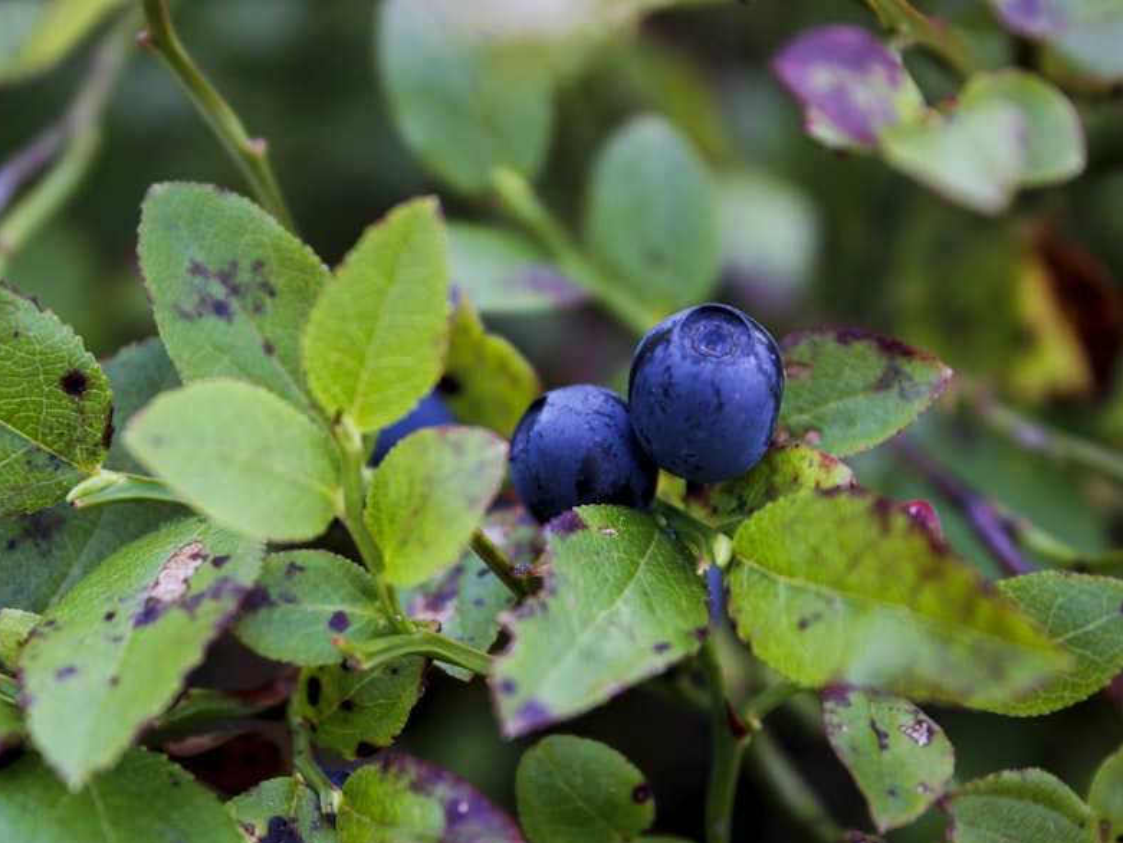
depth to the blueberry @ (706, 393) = 94 mm
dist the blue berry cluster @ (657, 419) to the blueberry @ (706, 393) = 4 mm
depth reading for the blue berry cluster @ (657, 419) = 97 mm
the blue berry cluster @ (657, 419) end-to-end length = 15 mm
